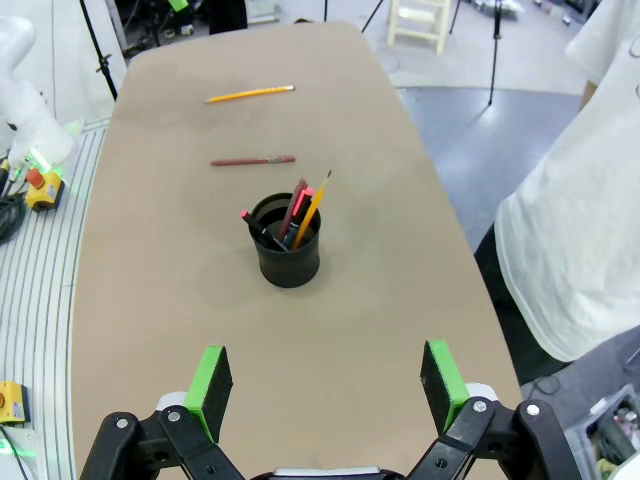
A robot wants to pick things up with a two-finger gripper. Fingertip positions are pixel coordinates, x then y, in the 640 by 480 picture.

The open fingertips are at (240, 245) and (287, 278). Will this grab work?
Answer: No

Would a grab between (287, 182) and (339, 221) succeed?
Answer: Yes

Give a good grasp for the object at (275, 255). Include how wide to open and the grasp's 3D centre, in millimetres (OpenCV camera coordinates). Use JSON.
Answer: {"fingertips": [[284, 185], [332, 214]], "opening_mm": 73, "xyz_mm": [-15, -61, 431]}

